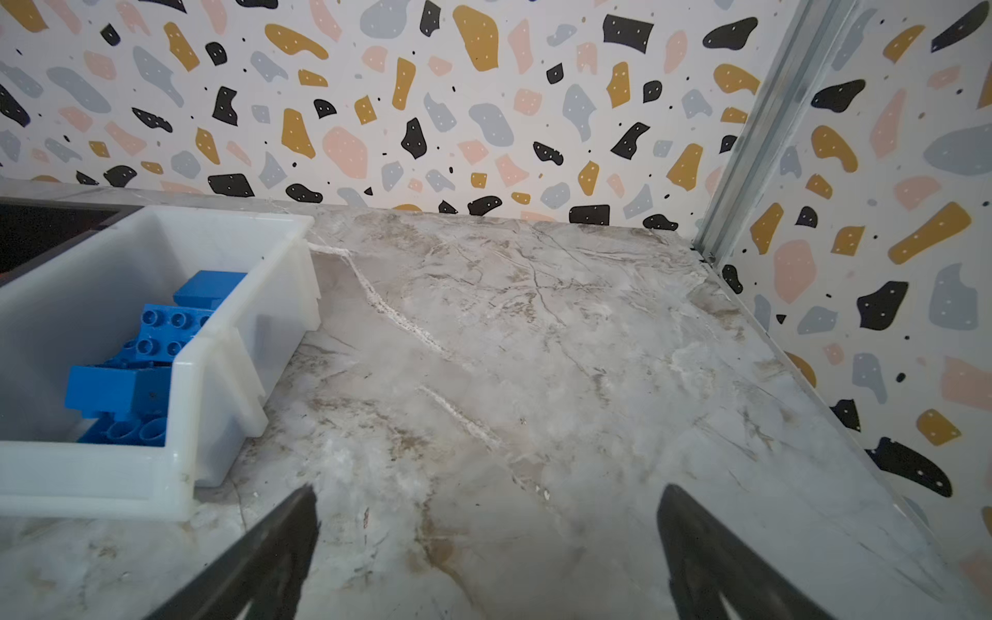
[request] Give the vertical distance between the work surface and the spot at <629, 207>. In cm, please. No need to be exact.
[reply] It's 2 centimetres up.
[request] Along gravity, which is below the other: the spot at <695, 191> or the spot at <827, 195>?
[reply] It's the spot at <695, 191>.
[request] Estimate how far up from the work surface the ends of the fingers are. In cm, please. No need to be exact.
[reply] The drop is 10 centimetres.
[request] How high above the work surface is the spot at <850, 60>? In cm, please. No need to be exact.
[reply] Its height is 19 centimetres.
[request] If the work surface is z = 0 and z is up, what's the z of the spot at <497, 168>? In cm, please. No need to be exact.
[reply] It's 5 centimetres up.
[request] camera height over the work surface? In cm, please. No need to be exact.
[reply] It's 20 centimetres up.
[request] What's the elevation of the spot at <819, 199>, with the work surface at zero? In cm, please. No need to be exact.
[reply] Its height is 9 centimetres.
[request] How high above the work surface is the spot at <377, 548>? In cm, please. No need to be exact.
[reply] Its height is 0 centimetres.
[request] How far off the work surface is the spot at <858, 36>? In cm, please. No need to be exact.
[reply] It's 21 centimetres up.
